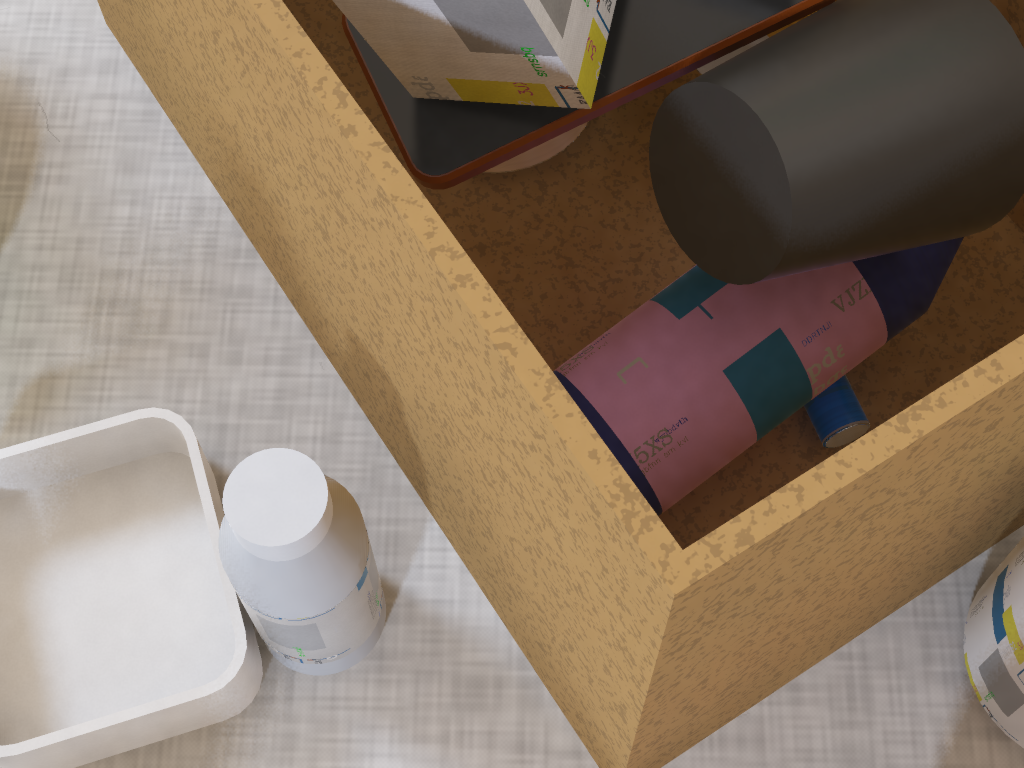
the cup at (x=845, y=139) → the spot at pixel (x=968, y=74) length: 4.6 centimeters.
viewer distance to the cup at (x=845, y=139): 42.4 centimeters.
closer: the spot at pixel (x=257, y=641) or the bottle at (x=301, y=562): The bottle at (x=301, y=562).
the spot at pixel (x=89, y=474) vs the spot at pixel (x=48, y=21) nearer camera: The spot at pixel (x=89, y=474).
3D distance between the bottle at (x=301, y=562) and the spot at pixel (x=660, y=403): 12.8 centimeters.
